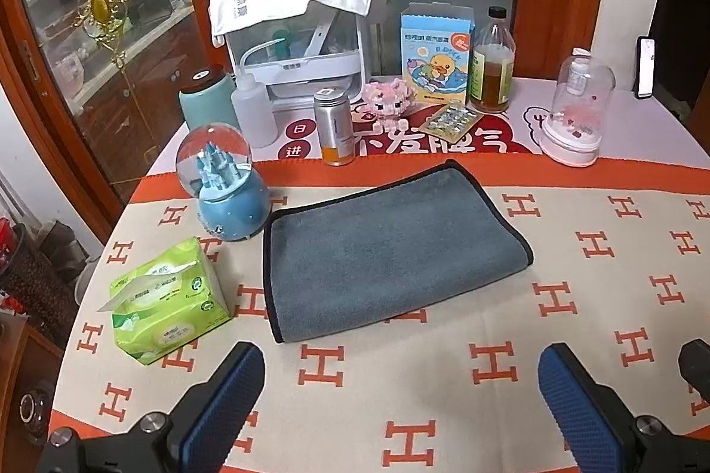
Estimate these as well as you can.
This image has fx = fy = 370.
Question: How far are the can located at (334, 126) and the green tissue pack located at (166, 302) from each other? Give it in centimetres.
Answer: Around 32 centimetres.

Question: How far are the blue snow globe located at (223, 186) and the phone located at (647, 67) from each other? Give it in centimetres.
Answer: Around 92 centimetres.

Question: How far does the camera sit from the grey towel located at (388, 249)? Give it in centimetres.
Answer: Around 42 centimetres.

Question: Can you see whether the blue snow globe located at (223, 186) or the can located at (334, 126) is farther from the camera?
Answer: The can.

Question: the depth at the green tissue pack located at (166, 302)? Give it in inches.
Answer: Around 13 inches.

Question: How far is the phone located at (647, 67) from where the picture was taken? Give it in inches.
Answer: Around 26 inches.

